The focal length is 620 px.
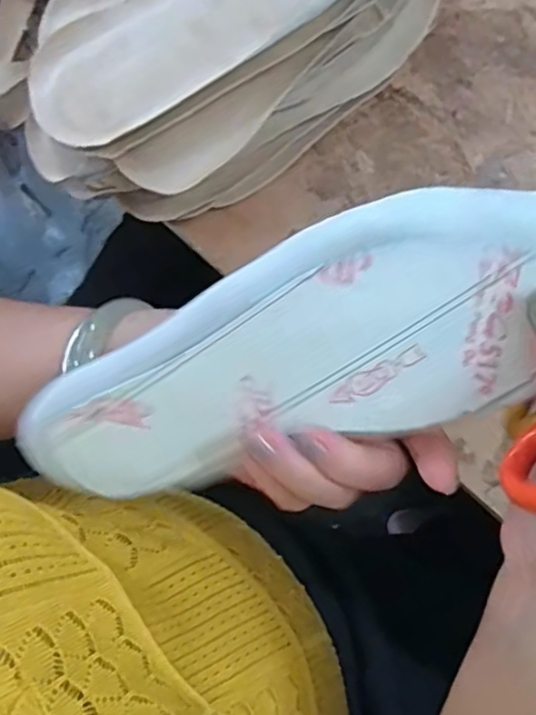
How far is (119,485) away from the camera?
284 mm

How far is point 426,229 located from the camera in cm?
20.8

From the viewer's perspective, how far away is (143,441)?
270 mm

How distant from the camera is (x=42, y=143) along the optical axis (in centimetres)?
35.4

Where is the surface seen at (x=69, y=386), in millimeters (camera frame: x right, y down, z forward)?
(-82, 13, 266)

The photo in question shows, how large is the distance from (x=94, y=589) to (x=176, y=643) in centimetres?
5.4

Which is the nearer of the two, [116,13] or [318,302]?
[318,302]

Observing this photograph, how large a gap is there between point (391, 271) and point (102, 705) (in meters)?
0.180

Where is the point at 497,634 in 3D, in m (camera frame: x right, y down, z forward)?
(0.091, 0.110, 0.238)

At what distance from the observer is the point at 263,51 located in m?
0.333

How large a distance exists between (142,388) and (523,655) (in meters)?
0.179

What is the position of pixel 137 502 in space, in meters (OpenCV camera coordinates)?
(-0.073, 0.083, 0.357)

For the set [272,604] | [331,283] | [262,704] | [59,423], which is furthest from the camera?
[272,604]

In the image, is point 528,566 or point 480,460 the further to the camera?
point 480,460

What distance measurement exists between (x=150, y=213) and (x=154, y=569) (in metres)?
0.199

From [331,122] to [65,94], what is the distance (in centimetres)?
14.9

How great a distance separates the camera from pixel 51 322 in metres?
0.315

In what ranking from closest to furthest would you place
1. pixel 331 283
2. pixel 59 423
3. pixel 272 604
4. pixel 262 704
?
pixel 331 283, pixel 59 423, pixel 262 704, pixel 272 604

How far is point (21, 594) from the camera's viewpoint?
0.226 meters

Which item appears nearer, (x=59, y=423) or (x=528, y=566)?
(x=528, y=566)

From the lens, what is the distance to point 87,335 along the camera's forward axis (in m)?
0.294

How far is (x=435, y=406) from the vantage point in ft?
0.773
